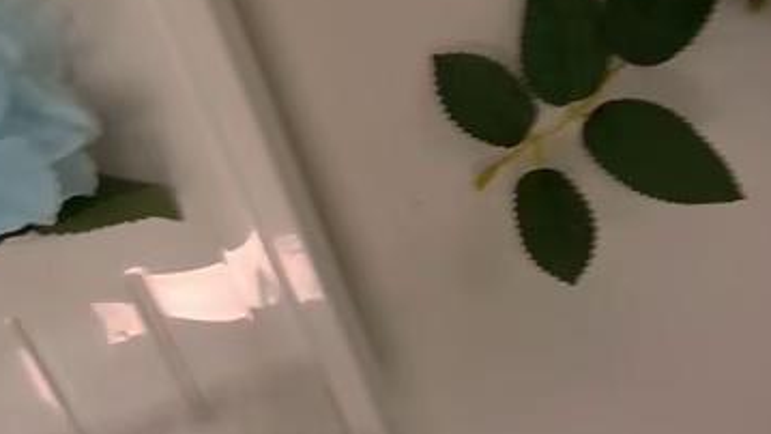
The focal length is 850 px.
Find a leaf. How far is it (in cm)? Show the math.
Location: (641, 145)
Endpoints: (595, 112), (729, 201)
Size in pixels = sqrt((729 - 595)^2 + (201 - 112)^2) = 161 px
True size ≈ 5.6 cm
Depth = focal length * true size / size in pixels = 850 * 5.6 / 161 = 29.6 cm
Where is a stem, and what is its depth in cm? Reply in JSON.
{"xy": [537, 140], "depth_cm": 31.8}
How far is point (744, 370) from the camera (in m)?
0.37
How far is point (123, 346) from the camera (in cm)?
32.9
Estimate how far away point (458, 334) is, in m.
0.35
